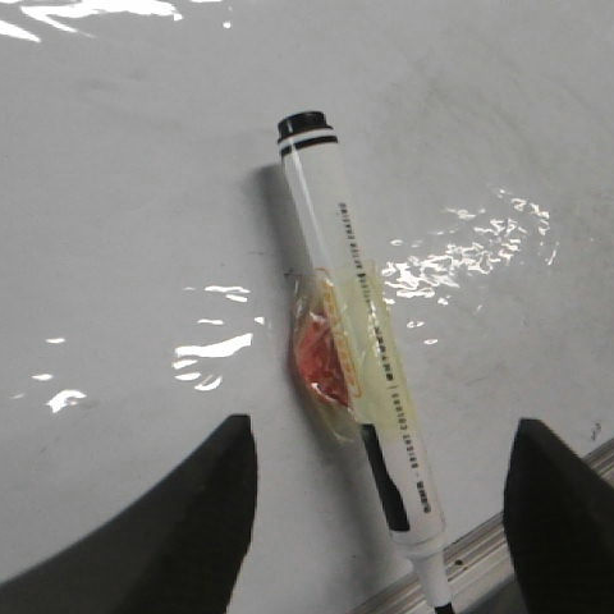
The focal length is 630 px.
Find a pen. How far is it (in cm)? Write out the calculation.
Position in the image: (381, 408)
Edge pixels: (343, 372), (398, 357)
Apparent size = sqrt((398 - 343)^2 + (372 - 357)^2) = 57 px
Actual size: about 1.5 cm
Distance from the camera = focal length * actual size / apparent size = 630 * 1.5 / 57 = 16.6 cm
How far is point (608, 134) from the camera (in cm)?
26.3
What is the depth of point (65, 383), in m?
0.150
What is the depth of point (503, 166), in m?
0.230
